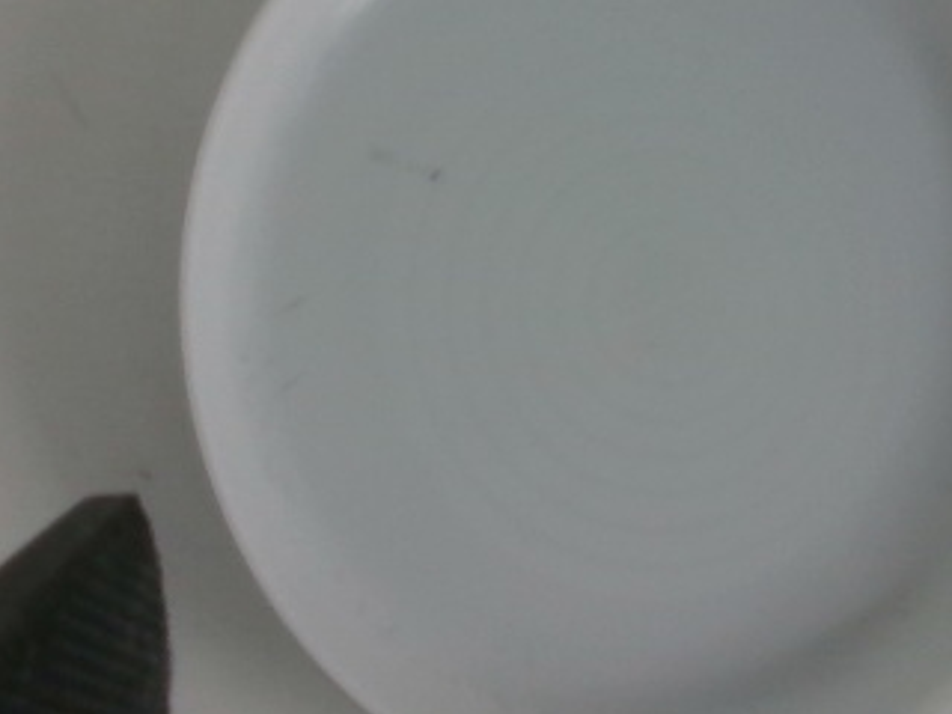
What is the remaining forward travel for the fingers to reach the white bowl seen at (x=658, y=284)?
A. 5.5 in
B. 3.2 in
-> A.
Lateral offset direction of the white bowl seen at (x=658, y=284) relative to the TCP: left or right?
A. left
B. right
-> B.
